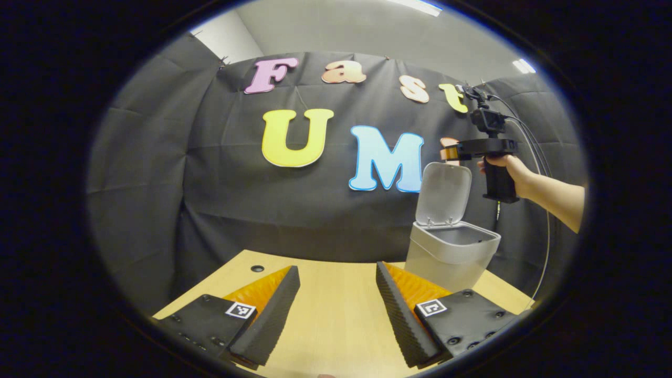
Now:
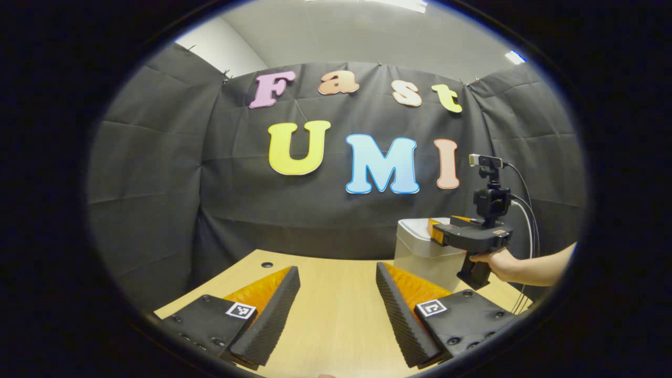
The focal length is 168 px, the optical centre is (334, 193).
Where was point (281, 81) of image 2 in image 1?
[282, 67]
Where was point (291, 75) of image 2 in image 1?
[293, 62]
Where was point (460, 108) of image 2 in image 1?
[466, 109]
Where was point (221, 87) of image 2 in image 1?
[216, 73]
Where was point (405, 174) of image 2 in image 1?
[411, 171]
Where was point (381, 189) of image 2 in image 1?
[386, 186]
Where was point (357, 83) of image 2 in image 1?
[364, 74]
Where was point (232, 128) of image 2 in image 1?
[224, 114]
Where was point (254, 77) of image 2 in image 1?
[253, 63]
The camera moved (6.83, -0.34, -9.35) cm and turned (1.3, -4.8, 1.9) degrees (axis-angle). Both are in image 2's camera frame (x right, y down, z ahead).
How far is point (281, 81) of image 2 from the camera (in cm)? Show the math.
Same point in image 1: (282, 67)
Lens distortion: too large to triangulate
Estimated depth ≈ 88.4 cm
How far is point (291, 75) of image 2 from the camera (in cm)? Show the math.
Same point in image 1: (293, 62)
Lens distortion: too large to triangulate
Estimated depth ≈ 88.5 cm
